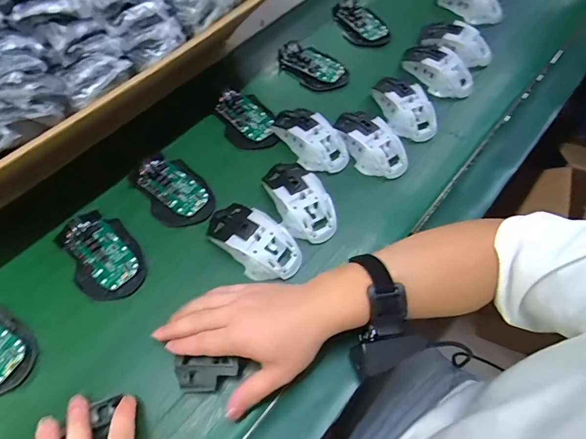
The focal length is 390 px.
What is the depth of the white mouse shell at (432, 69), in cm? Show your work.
Edge pixels: (413, 47), (466, 97)
Physical span ≈ 11.1 cm
Apparent span = √((466 − 413)² + (97 − 47)²) = 73 px
Distance from the camera = focal length × physical span ÷ apparent span = 390 × 11.1 ÷ 73 = 59.3 cm
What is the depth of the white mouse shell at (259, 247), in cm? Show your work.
Edge pixels: (221, 209), (291, 277)
Physical span ≈ 11.2 cm
Apparent span = √((291 − 221)² + (277 − 209)²) = 98 px
Distance from the camera = focal length × physical span ÷ apparent span = 390 × 11.2 ÷ 98 = 44.6 cm
